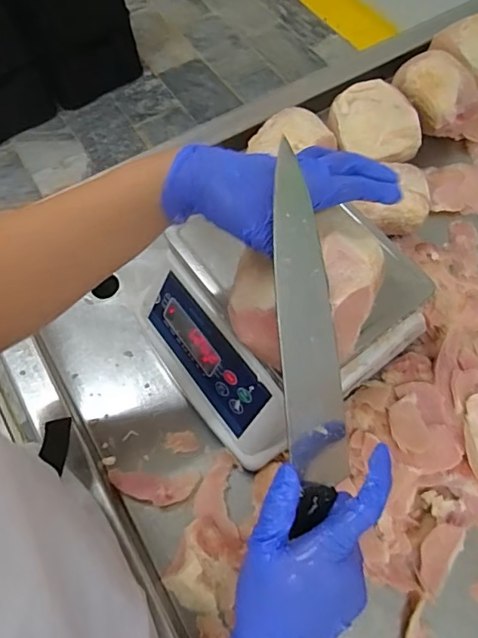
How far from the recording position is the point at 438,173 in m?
0.692

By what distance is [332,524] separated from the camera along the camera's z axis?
0.342 metres

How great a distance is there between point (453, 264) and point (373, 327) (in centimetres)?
25.4

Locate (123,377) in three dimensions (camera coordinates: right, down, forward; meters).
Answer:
(-0.132, 0.065, 0.588)

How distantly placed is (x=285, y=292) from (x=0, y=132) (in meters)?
1.926

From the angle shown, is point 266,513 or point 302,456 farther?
point 302,456

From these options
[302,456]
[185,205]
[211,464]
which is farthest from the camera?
[211,464]

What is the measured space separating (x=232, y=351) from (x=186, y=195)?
0.640ft

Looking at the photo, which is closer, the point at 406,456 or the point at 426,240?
the point at 406,456

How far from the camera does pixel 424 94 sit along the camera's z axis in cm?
65.6

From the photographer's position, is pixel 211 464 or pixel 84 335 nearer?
pixel 211 464

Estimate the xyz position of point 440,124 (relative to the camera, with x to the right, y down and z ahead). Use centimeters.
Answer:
(27.9, -26.9, 66.1)

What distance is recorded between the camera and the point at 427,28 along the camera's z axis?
0.762 meters

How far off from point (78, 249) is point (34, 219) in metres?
0.035

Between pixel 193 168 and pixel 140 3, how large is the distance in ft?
7.400

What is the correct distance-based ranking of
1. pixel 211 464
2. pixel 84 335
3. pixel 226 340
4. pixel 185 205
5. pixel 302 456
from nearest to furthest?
pixel 185 205 → pixel 302 456 → pixel 226 340 → pixel 211 464 → pixel 84 335

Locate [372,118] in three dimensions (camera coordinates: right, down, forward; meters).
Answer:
(0.179, -0.269, 0.644)

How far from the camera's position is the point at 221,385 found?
49.9cm

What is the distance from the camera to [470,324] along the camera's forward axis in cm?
58.6

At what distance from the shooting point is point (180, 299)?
515mm

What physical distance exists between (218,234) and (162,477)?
0.826 ft

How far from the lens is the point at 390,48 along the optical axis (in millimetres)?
750

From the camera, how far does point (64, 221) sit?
1.135 feet
